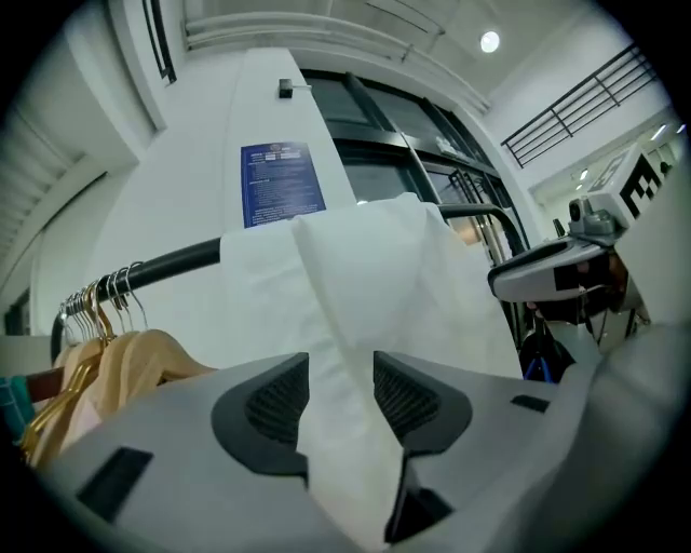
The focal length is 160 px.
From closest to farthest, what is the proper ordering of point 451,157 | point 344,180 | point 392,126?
point 344,180
point 392,126
point 451,157

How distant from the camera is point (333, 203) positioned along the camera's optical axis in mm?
614

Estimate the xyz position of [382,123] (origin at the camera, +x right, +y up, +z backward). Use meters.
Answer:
(0.445, 1.706, -1.437)

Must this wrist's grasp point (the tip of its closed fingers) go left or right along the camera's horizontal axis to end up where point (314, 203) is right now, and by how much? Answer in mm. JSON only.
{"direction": "left", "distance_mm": 117}

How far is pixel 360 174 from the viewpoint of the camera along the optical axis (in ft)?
4.100

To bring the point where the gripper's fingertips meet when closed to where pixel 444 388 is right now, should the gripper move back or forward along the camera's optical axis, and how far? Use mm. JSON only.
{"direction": "back", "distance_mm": 55}

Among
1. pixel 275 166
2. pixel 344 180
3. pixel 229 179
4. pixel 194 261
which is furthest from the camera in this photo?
pixel 344 180

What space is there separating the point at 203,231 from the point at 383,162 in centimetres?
154.4

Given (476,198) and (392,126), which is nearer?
(392,126)

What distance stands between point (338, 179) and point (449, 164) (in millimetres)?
1902

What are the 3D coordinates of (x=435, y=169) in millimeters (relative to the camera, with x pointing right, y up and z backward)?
(1028, 1176, -1500)

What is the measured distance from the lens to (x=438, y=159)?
4.951 feet

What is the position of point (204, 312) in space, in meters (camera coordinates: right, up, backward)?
(-0.435, -0.121, -0.416)

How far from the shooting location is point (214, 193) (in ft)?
1.599

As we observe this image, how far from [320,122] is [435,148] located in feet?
5.121

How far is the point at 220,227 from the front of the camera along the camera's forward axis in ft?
1.565

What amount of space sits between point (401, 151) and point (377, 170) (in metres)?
0.331

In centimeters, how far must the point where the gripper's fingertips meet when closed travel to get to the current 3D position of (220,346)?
51.8

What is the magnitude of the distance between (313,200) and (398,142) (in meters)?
1.341

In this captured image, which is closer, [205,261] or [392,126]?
[205,261]

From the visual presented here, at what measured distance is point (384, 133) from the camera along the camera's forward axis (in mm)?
1229

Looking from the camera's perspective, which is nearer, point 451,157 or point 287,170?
point 287,170

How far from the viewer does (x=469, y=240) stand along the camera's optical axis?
4.732 ft

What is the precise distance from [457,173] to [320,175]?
1.977m

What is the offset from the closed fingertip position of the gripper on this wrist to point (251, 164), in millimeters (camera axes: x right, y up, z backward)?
(-387, 503, -435)

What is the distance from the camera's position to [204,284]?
1.418 ft

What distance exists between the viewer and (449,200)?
148.9 centimetres
